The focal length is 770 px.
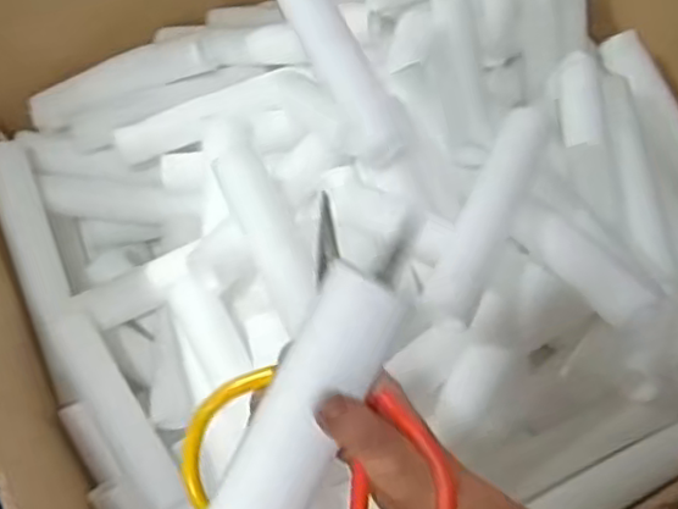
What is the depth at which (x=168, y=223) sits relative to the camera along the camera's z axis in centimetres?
89.4

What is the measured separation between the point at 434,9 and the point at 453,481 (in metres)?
0.588

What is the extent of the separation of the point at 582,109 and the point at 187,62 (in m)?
0.430

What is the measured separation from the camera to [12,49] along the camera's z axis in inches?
32.01

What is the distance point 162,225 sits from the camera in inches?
35.37

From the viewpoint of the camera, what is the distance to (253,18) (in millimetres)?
912

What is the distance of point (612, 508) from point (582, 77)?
1.458ft

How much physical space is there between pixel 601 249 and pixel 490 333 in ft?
0.397

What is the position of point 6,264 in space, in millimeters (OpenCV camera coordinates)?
(-344, 10, 818)

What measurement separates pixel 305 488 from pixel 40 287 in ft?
1.801

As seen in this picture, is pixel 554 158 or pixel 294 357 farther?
pixel 554 158

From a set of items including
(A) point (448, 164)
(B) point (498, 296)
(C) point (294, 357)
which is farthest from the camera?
(A) point (448, 164)

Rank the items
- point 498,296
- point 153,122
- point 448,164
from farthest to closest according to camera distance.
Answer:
point 153,122 > point 448,164 > point 498,296

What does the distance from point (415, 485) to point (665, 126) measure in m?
0.595

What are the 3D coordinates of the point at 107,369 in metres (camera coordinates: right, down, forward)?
(-0.227, 0.113, 0.771)

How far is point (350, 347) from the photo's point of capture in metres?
0.380

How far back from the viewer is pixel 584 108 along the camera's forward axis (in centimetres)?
77.5

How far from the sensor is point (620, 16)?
0.904 meters

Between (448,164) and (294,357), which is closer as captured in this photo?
(294,357)

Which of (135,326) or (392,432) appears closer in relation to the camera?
(392,432)

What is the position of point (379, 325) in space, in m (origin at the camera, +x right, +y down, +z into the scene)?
(0.021, 0.035, 0.382)

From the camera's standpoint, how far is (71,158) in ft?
2.863

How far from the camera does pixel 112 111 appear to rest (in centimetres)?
88.1
